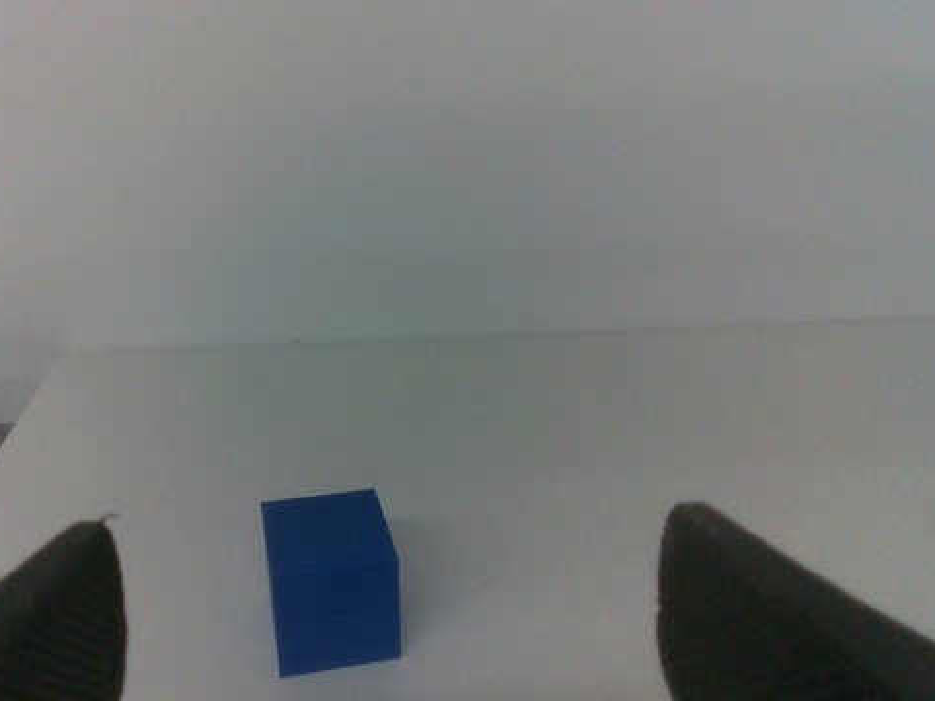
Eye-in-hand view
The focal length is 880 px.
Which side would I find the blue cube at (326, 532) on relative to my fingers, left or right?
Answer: left
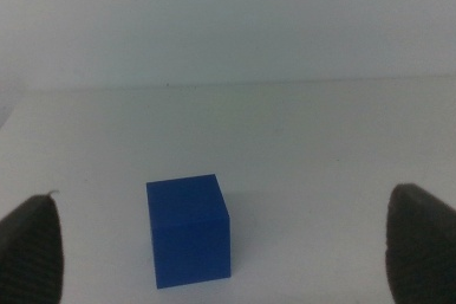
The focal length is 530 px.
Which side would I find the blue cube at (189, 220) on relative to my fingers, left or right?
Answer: left
